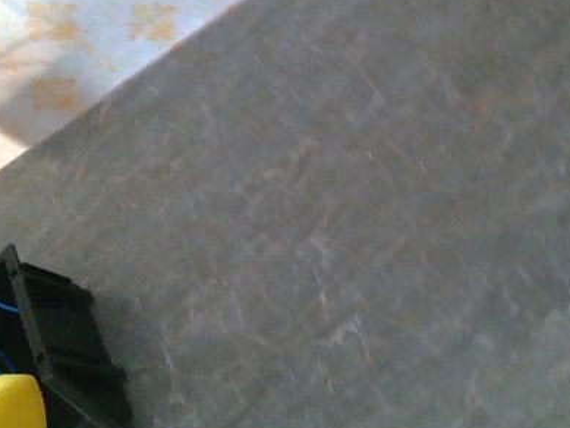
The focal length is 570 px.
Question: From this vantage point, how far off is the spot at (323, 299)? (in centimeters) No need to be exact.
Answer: Approximately 39 centimeters.

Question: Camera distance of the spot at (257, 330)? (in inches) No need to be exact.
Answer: 16 inches from the camera.

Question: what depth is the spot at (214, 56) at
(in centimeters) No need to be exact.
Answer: Approximately 57 centimeters.

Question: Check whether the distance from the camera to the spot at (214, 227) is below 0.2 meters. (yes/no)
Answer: no

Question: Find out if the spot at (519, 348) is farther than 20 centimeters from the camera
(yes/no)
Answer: yes

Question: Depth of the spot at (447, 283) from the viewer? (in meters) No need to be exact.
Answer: I'd say 0.35 meters.

